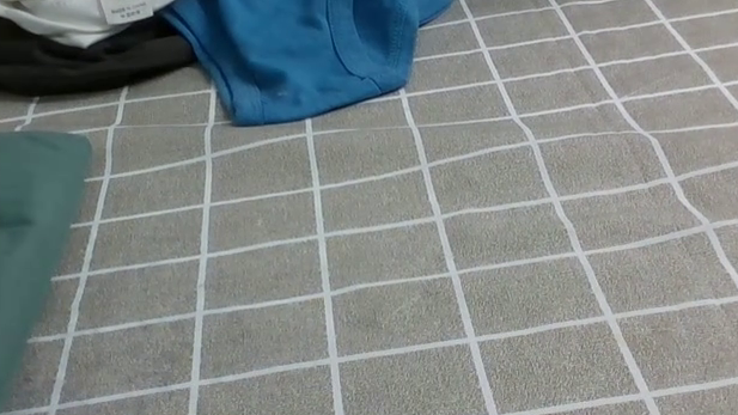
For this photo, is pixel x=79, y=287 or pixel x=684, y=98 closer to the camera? Pixel x=79, y=287, it seems.
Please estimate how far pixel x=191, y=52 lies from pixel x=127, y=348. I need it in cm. Around 24.0 centimeters, point to point.
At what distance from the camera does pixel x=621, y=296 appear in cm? 38.0 centimeters or so.
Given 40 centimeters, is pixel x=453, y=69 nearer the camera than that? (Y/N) N
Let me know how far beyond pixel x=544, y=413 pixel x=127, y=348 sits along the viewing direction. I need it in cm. Looks like 5.5 centimeters.
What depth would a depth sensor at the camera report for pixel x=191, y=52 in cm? I'd estimate 58.9 centimeters.
